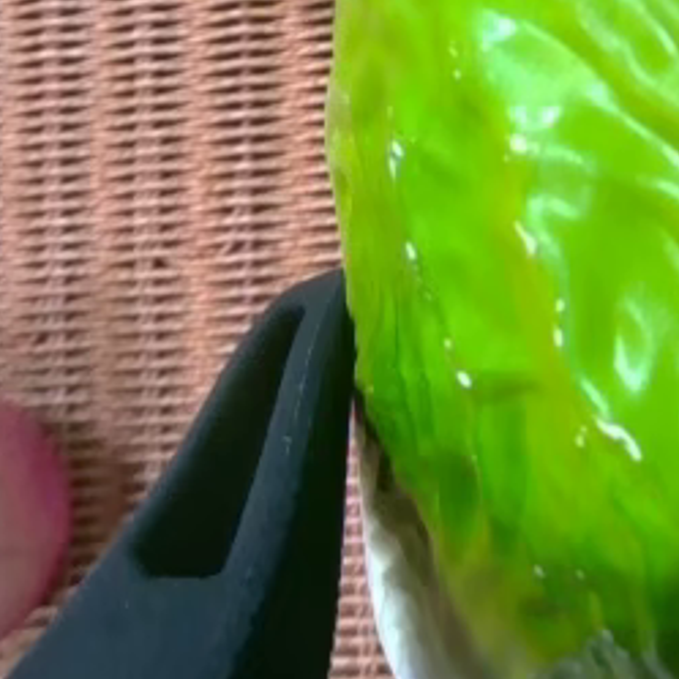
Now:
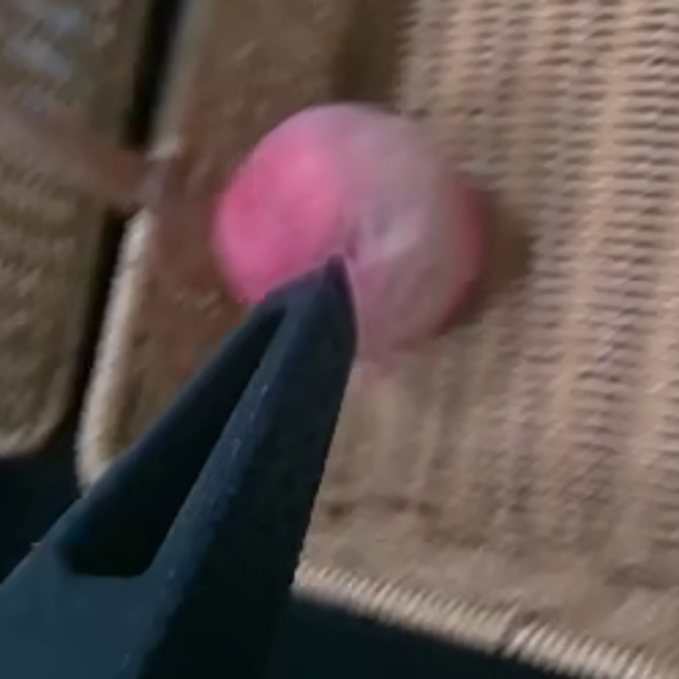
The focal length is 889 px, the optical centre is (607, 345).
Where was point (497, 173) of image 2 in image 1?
[80, 401]
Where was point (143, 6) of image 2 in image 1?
out of view
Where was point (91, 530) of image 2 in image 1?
on the gripper
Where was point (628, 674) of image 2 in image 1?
out of view
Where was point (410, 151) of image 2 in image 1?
out of view
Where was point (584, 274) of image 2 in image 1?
hidden
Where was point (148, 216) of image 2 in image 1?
out of view
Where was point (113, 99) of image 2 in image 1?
out of view
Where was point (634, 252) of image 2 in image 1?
hidden
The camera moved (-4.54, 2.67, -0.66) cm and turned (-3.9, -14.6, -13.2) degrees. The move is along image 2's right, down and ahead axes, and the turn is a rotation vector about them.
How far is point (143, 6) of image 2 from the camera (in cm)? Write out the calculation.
In image 1: out of view, so can't triangulate
Depth by eye ≈ 33.6 cm
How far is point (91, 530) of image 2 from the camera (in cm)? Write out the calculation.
In image 1: it moves with the camera, so can't triangulate
Depth by eye ≈ 8.3 cm
